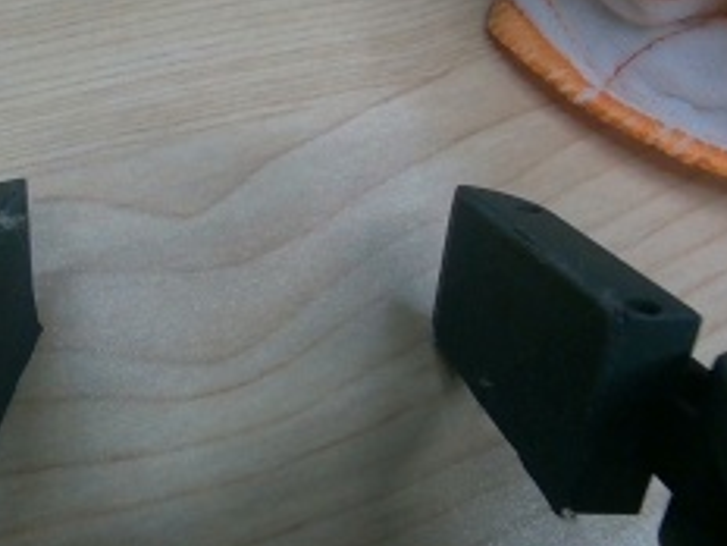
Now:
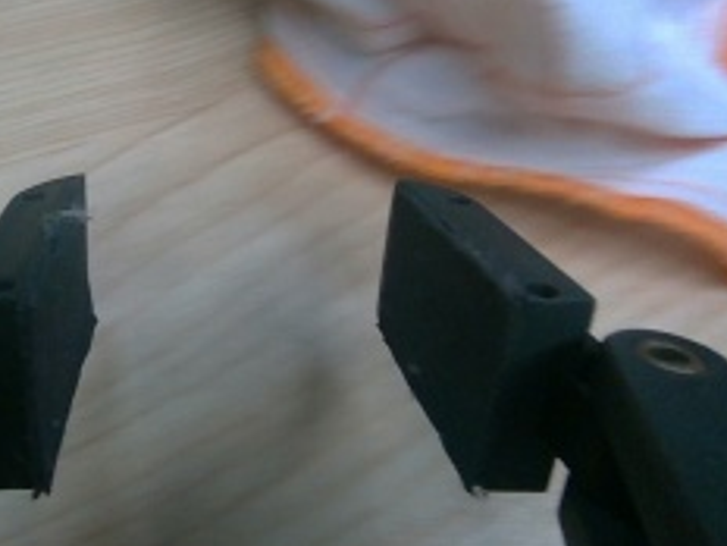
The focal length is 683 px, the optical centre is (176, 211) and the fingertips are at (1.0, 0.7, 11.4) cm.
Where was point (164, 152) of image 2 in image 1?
[395, 123]
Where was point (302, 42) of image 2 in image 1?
[548, 9]
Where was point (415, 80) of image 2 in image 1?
[694, 60]
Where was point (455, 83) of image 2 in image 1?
out of view
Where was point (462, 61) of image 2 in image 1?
out of view
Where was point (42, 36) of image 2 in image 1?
out of view
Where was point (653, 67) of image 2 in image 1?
out of view
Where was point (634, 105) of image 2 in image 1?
out of view
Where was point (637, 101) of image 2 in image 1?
out of view
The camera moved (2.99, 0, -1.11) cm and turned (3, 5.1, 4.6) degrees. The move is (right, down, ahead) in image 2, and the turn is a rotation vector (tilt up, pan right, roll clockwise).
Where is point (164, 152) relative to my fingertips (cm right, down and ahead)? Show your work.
In image 1: (395, 123)
Lens distortion: small
With the camera's turn undone = (395, 123) rotated by (-3, -5.1, -4.6) degrees = (323, 146)
Disparity in x = 323 - 164 = 159 px
Pixels from centre = 323 - 176 = 147 px
Depth = (focal length * move right - pixels from centre * move ahead) / disparity = (683 * 2.99 - 147 * (-1.11)) / 159 = (2042.17 - (-163.17)) / 159 = 2205.34 / 159 = 13.9 cm
Right of the camera = (x - centre x) * depth / focal length = (164 - 176) * 13.9 / 683 = -0.2 cm
Down from the camera = (y - centre y) * depth / focal length = (152 - 211) * 13.9 / 683 = -1.2 cm
From the fingertips = (right, down, depth) - fingertips = (-0.2, -1.2, 13.9) - (1.0, 0.7, 11.4) = (-1.2, -1.9, 2.5) cm
Between the fingers? no
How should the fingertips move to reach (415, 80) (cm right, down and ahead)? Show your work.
In image 1: (694, 60)
Lens distortion: small
With the camera's turn undone = (694, 60) rotated by (-3, -5.1, -4.6) degrees = (588, 69)
Disparity in x = 588 - 415 = 173 px
Pixels from centre = 588 - 176 = 412 px
Depth = (focal length * move right - pixels from centre * move ahead) / disparity = (683 * 2.99 - 412 * (-1.11)) / 173 = (2042.17 - (-457.32)) / 173 = 2499.49 / 173 = 14.4 cm
Right of the camera = (x - centre x) * depth / focal length = (415 - 176) * 14.4 / 683 = 5.0 cm
Down from the camera = (y - centre y) * depth / focal length = (80 - 211) * 14.4 / 683 = -2.8 cm
From the fingertips = (right, down, depth) - fingertips = (5.0, -2.8, 14.4) - (1.0, 0.7, 11.4) = (4.0, -3.5, 3.0) cm
Between the fingers? no
